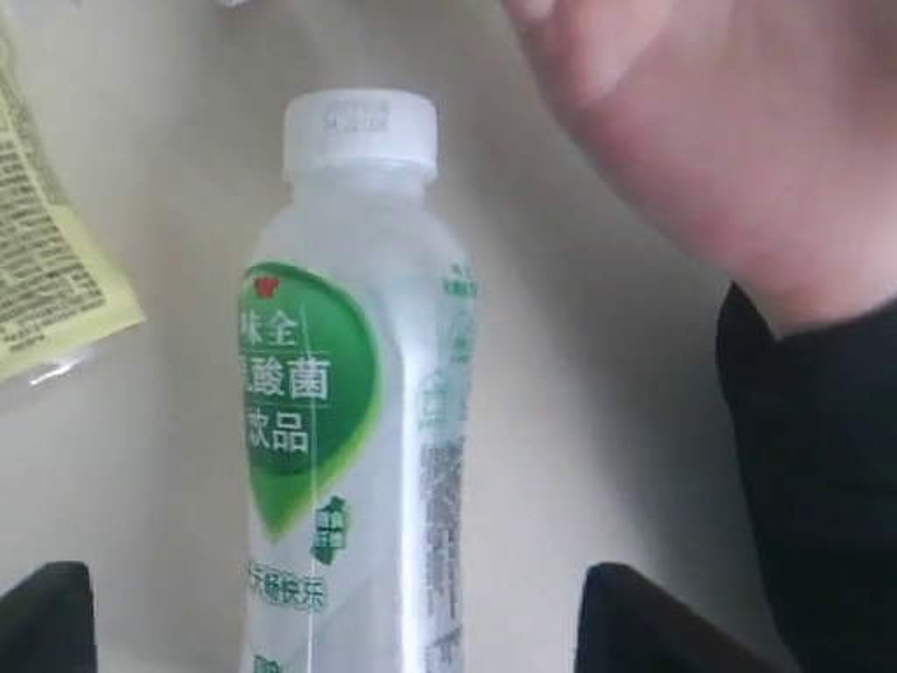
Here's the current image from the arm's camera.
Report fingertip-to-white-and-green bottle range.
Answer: 8.5 cm from the fingertips.
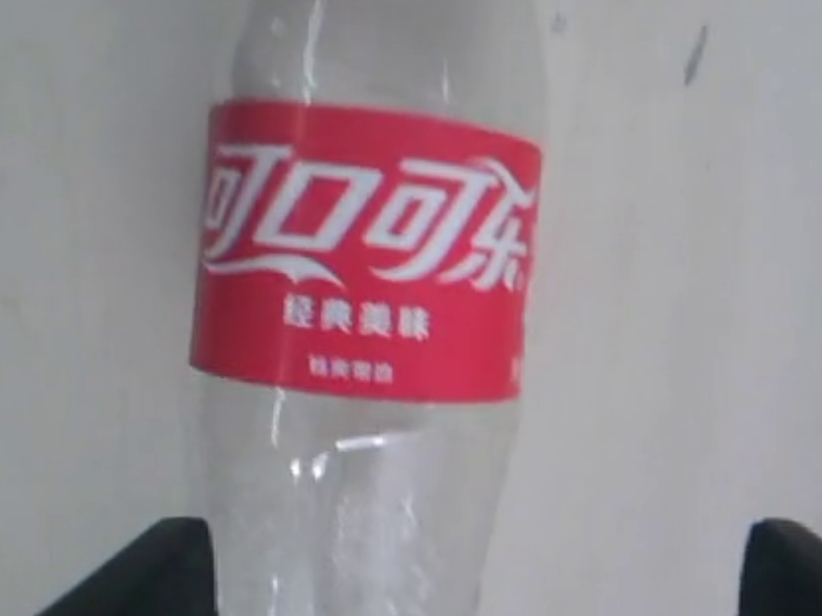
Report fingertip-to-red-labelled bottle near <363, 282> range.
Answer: 5.5 cm from the fingertips.
